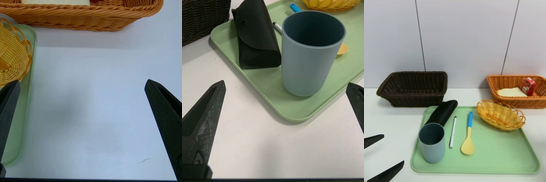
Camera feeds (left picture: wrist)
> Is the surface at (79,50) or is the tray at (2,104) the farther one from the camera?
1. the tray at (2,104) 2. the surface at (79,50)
2.
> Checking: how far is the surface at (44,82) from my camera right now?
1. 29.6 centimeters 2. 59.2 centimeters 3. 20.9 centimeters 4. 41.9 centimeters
1.
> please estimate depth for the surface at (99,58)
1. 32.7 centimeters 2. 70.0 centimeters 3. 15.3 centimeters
1.
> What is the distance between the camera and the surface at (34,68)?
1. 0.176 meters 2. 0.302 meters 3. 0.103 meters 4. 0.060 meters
2.
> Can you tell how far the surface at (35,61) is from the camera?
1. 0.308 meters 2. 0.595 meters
1.
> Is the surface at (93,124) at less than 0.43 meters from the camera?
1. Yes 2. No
1.
